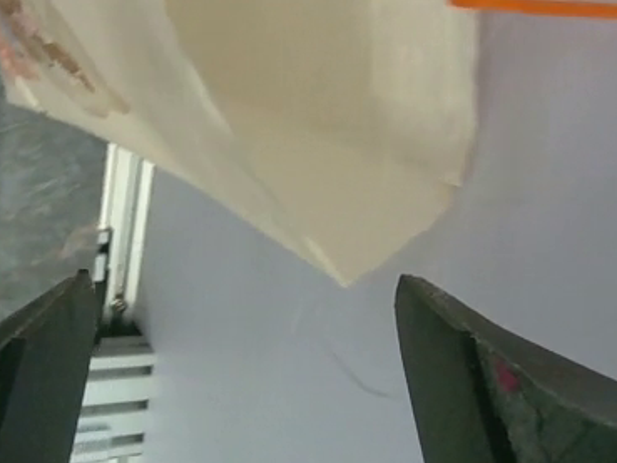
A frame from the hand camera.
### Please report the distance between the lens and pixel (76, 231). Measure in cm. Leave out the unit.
43.5

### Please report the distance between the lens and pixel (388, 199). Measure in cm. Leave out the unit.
25.3

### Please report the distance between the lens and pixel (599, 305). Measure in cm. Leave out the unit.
18.8

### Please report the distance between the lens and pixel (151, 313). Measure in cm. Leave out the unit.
49.3

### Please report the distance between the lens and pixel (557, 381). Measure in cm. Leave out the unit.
9.1

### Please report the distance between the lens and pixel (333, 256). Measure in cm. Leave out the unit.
22.6

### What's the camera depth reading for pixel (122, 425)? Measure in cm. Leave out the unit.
50.0

